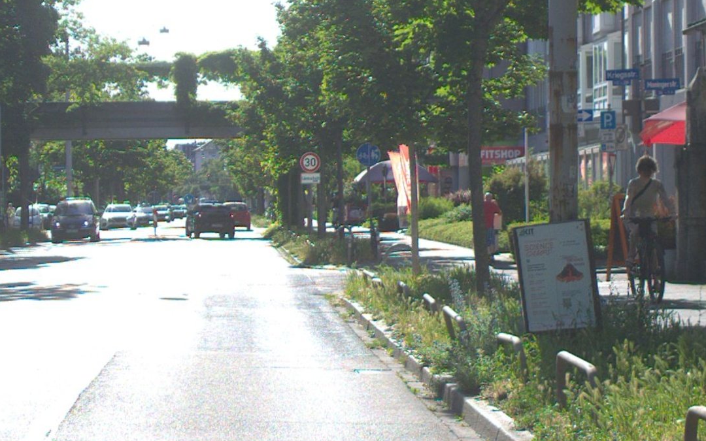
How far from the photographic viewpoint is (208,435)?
15.3 m

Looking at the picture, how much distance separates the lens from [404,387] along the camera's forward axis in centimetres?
1981

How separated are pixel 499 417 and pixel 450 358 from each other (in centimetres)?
426

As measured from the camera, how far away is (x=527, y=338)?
2061 cm

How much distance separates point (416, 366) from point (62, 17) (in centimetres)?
5108

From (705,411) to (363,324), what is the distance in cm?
1766

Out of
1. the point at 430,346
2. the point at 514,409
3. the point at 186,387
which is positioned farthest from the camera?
the point at 430,346

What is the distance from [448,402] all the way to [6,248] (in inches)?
2338

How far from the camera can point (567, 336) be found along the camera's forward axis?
17954 millimetres

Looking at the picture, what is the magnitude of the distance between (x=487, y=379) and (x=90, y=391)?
3.41 m

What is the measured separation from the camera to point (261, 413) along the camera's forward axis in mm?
16948

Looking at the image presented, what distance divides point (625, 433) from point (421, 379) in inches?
351

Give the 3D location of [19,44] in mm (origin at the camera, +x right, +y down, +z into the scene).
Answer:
(-10662, -5611, 71378)

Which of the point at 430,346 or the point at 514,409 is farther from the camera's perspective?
the point at 430,346

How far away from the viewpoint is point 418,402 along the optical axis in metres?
18.5

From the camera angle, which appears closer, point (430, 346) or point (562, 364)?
point (562, 364)

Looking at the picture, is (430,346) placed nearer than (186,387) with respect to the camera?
No

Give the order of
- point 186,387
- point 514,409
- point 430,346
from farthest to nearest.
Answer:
point 430,346 → point 186,387 → point 514,409

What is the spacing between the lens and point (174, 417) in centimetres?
1644

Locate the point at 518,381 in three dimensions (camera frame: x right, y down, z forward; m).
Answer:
(1.25, 1.21, 16.98)

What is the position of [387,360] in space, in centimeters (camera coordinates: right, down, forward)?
(36, 144, 2324)

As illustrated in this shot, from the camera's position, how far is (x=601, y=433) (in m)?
13.4

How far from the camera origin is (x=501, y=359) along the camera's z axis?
58.6ft
